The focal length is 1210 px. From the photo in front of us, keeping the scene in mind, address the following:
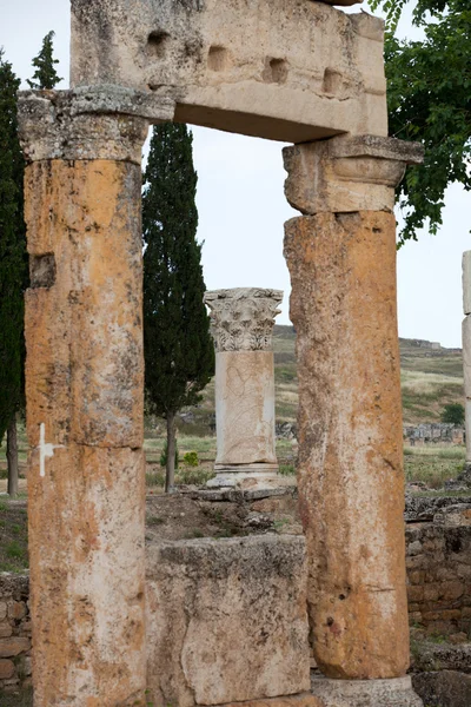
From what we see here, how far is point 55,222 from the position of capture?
6527 millimetres

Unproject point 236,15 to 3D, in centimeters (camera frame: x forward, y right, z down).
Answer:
(716, 0, -200)

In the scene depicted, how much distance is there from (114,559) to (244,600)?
1.20m

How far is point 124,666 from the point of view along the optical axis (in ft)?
21.2

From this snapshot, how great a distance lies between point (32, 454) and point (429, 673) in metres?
3.90

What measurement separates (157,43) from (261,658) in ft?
12.2

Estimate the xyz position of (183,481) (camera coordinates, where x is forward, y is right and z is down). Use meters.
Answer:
(27.08, -1.17, 2.86)

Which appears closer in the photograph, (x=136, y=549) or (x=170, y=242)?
(x=136, y=549)

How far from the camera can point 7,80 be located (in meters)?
22.0

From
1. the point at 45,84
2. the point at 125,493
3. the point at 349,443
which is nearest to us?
the point at 125,493

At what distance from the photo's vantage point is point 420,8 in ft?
51.0

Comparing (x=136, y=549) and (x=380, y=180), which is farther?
(x=380, y=180)

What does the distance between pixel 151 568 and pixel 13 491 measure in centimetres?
1468

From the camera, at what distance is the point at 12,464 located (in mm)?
21750

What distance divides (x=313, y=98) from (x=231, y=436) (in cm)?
1102

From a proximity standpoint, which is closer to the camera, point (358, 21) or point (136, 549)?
point (136, 549)

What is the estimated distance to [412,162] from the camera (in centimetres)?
801

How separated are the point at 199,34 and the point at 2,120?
48.3 feet

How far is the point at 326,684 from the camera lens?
25.0 feet

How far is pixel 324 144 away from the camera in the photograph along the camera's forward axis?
7793 mm

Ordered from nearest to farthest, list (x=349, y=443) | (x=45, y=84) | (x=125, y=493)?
(x=125, y=493)
(x=349, y=443)
(x=45, y=84)

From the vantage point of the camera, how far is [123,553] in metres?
6.49

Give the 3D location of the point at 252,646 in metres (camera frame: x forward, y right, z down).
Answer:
(7.36, 0.10, 1.78)
